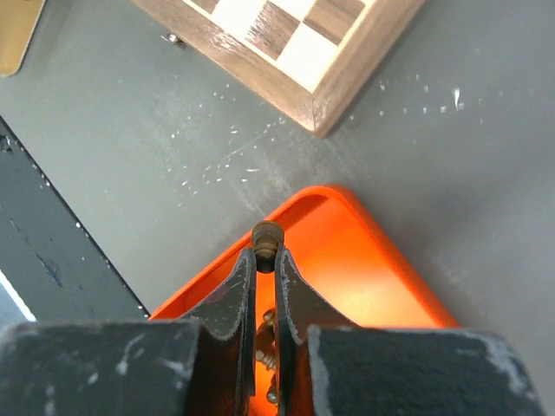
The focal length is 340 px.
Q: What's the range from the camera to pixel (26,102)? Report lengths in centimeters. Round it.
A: 33 cm.
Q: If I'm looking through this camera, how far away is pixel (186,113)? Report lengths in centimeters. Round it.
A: 29 cm.
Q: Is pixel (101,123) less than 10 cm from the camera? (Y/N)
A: N.
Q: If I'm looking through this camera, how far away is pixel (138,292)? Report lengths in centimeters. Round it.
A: 32 cm.
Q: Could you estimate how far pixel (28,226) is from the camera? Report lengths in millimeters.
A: 347 mm.
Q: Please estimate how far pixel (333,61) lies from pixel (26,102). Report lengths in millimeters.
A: 308 mm.
